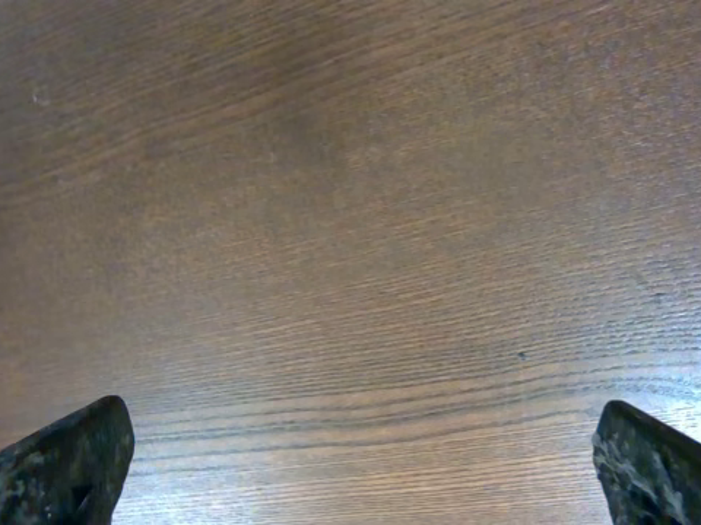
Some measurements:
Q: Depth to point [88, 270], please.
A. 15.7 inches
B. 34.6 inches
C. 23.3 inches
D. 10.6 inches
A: D. 10.6 inches
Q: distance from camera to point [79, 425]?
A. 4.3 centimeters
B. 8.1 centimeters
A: B. 8.1 centimeters
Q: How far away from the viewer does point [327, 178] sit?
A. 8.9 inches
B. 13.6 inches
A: A. 8.9 inches
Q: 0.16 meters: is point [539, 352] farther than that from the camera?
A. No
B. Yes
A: B. Yes
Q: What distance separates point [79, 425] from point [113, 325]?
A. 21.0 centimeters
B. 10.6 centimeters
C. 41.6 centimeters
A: A. 21.0 centimeters
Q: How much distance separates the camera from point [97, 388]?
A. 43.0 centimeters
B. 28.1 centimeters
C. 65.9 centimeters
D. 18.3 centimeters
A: B. 28.1 centimeters
